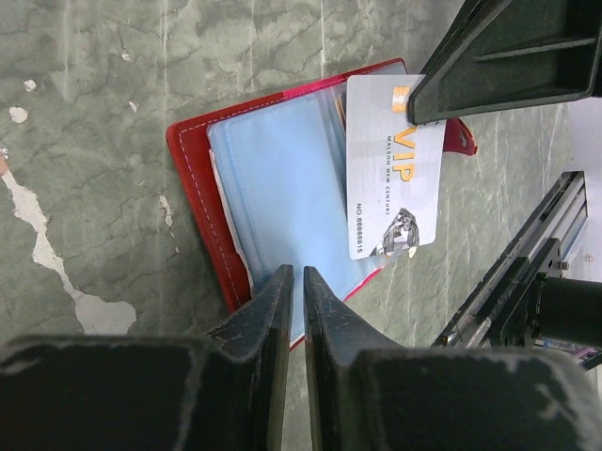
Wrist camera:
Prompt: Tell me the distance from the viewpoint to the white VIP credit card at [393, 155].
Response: about 0.178 m

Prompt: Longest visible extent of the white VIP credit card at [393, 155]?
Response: about 0.089 m

